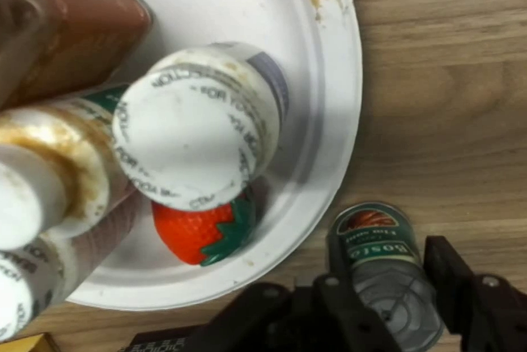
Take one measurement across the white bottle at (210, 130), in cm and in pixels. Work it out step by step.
Actual span ≈ 3.9 cm
Edges: (152, 68), (255, 177)
Apparent span = √((255 − 152)² + (177 − 68)²) = 150 px
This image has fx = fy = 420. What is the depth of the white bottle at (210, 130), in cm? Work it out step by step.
Distance from the camera = focal length × actual span ÷ apparent span = 420 × 3.9 ÷ 150 = 10.9 cm
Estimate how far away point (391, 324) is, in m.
0.158
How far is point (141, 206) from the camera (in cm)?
20.5
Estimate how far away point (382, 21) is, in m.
0.176
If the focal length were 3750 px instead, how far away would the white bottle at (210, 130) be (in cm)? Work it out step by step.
Distance from the camera = focal length × actual span ÷ apparent span = 3750 × 3.9 ÷ 150 = 97.5 cm
